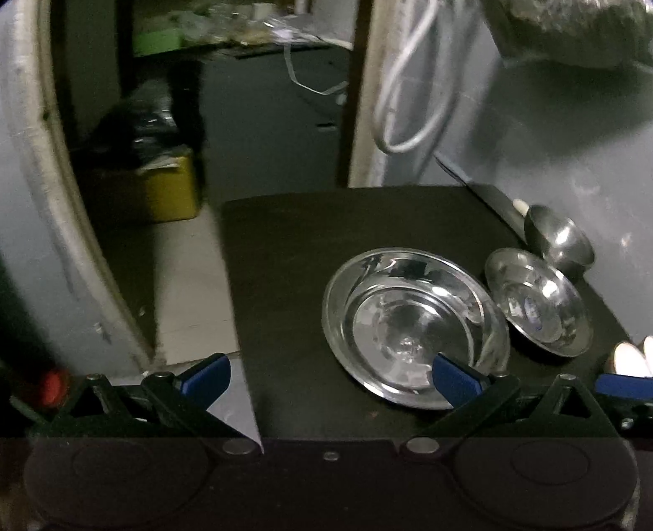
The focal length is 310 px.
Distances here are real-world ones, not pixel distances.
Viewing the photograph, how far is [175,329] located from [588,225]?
1.252 meters

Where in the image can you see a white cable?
(388,88)

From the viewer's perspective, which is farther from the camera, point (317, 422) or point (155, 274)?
point (155, 274)

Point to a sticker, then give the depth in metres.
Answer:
[534, 311], 0.297 metres

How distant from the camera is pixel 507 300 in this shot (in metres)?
0.292

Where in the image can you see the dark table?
(286, 263)

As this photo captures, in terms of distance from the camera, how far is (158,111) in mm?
1216

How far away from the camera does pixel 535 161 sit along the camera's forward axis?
417 mm

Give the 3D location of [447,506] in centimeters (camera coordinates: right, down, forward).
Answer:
(2.0, 4.0, 3.8)

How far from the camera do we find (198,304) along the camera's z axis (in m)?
1.173

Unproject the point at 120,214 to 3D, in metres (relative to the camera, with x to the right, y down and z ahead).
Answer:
(-1.064, -0.277, 1.343)

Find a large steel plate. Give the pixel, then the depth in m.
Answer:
(415, 327), 0.263 m

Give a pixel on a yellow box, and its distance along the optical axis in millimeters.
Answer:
[160,188], 1354 millimeters

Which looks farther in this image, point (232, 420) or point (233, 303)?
point (232, 420)

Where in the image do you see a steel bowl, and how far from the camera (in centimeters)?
(558, 239), 36.5 centimeters

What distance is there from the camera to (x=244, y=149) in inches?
37.75

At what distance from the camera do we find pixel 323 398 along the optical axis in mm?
215

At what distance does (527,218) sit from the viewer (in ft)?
1.175

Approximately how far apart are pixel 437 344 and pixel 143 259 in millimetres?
1443

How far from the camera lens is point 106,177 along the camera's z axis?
1181 millimetres

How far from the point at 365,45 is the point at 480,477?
0.759m

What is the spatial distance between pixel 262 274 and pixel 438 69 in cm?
58.3

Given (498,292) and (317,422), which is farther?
(498,292)
